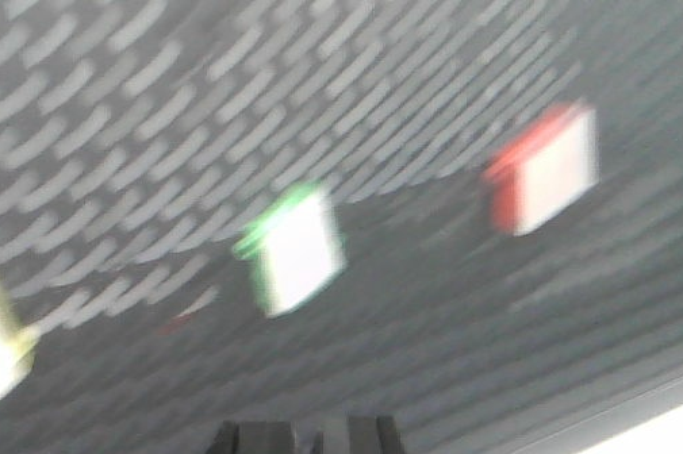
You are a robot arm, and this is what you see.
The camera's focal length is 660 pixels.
Which side of the dark perforated board at (130,164) would you tap to send it away from the middle of the picture, left or right? Right.
Sweeping the red-edged white switch at (545,169) farther from the green-edged white switch at (292,251): fingers go on which side of the red-edged white switch at (545,169), left or right, in the camera view? Left.
Shifting my gaze from the green-edged white switch at (292,251) to the red-edged white switch at (545,169) in this shot, do my eyes move left or right? Right.
